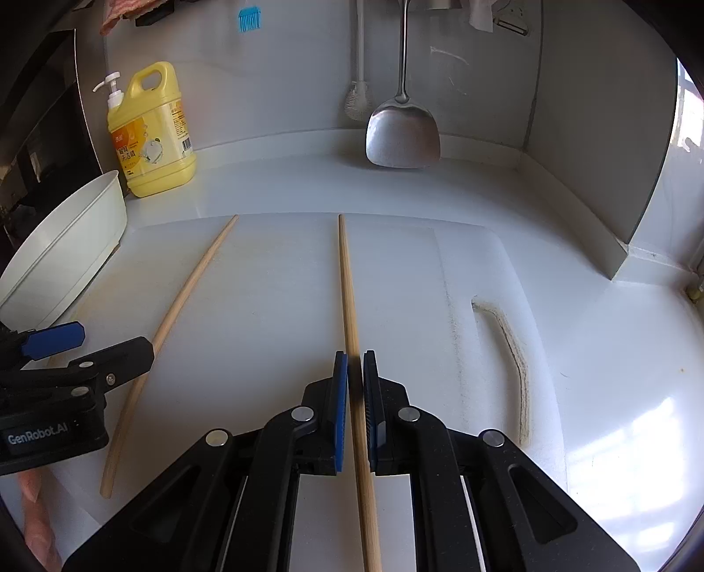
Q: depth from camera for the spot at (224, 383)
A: 0.124m
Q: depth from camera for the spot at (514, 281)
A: 0.171m
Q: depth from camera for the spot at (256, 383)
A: 0.125m
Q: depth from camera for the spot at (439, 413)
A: 0.114m
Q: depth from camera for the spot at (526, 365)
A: 0.129m
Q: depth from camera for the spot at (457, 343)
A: 0.139m
